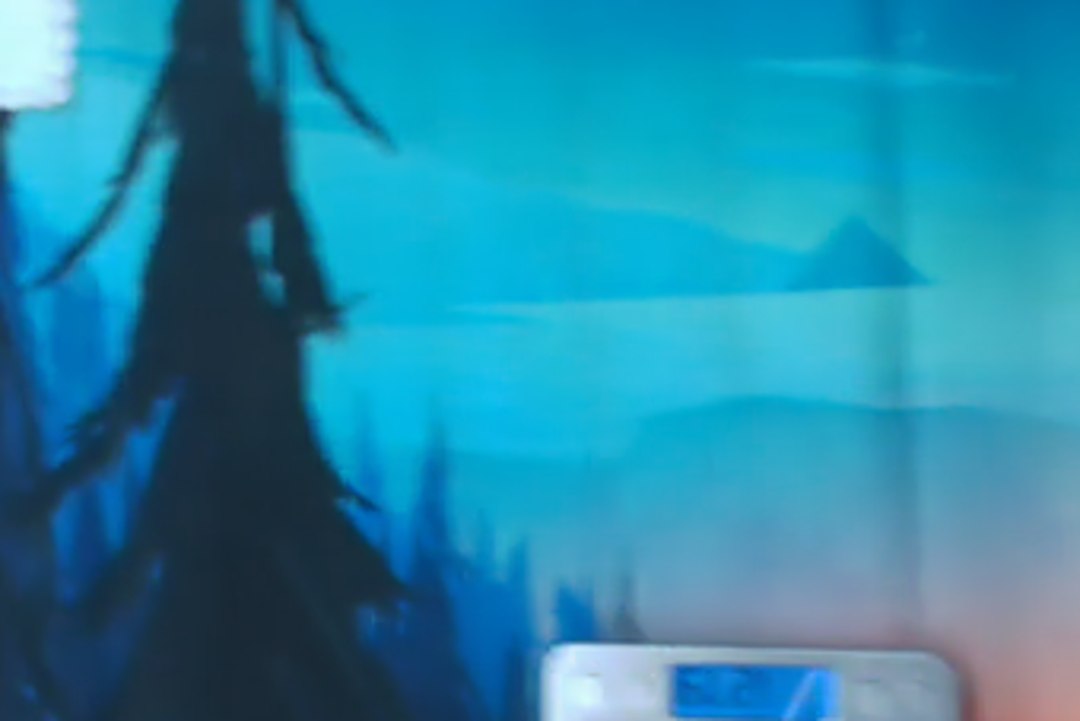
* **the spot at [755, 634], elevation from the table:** 0.0 centimetres
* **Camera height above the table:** 38.1 centimetres
